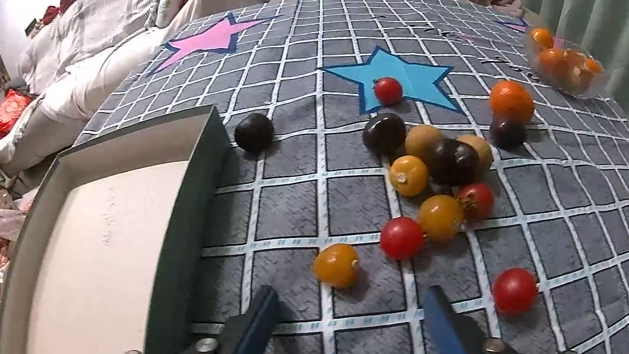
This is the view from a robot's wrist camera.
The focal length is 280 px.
To get the red fruit at (x=400, y=236) sliding toward the small orange tomato at (x=543, y=37), which side of it do I hit, right or left, camera view?
1: left
2: right
1
Which statement about distance from the camera is true: the small orange tomato at (x=543, y=37) is nearer or the red fruit at (x=400, y=236) is nearer?
1: the red fruit is nearer
2: the small orange tomato is nearer
1
If the red fruit at (x=400, y=236) is tapped gently on its right side as the camera sees it, so it shifts a bit, are the small orange tomato at (x=543, y=37) and the red fruit at (x=400, y=236) further apart or closer together afterwards?
1: closer together
2: further apart
2
